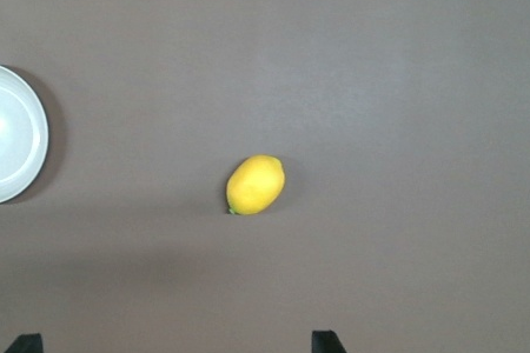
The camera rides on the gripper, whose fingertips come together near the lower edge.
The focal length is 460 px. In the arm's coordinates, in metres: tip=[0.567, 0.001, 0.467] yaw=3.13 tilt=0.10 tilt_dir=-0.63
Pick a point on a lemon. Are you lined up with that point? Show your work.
Lemon: pixel (257, 181)
Going straight down, the gripper lands at: (225, 199)
Gap right in the picture ≈ 0.040 m
Gap up in the picture ≈ 0.024 m
Picture right, in the arm's axes = (cos(yaw), sin(yaw)) = (cos(3.13), sin(3.13)) = (-1.000, 0.012)
Picture up, in the arm's axes = (-sin(yaw), cos(yaw)) = (-0.012, -1.000)
Move = gap right × picture right + gap up × picture up = 0.040 × (-1.000, 0.012) + 0.024 × (-0.012, -1.000) = (-0.040, -0.024) m
Goal = tip + move = (0.567, 0.001) + (-0.040, -0.024) = (0.527, -0.023) m
Distance to move = √((-0.040)² + (-0.024)²) = 0.047 m
Lined up (within 0.02 m)? 0.047 ≥ 0.02, so no
